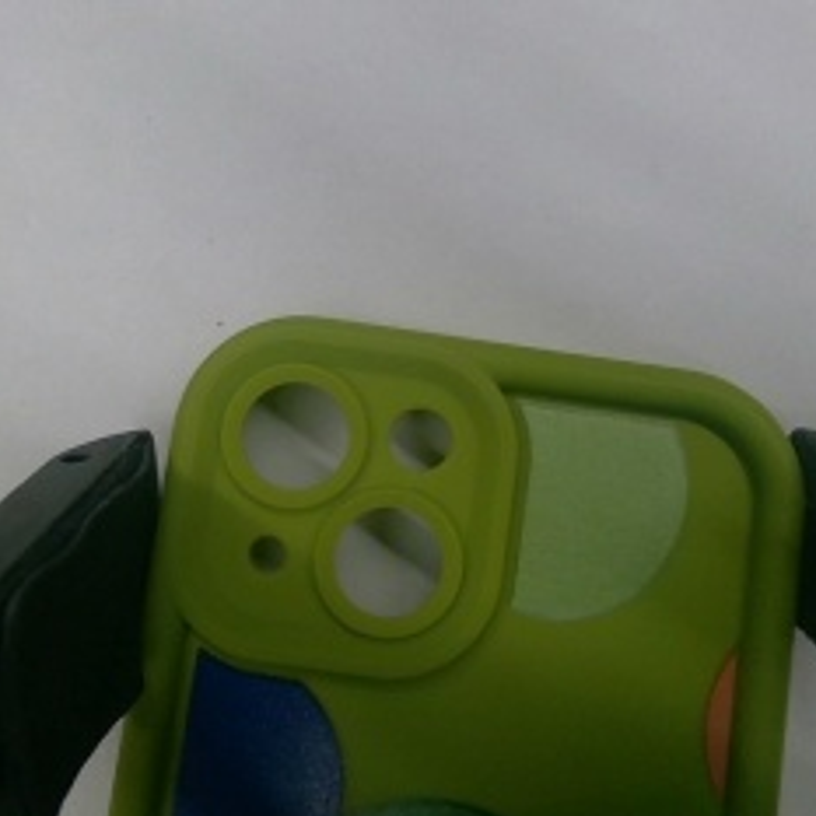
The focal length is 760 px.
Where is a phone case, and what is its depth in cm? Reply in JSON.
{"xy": [471, 618], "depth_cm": 8.9}
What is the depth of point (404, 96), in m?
0.109
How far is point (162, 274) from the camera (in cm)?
10.6
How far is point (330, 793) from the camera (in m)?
0.077
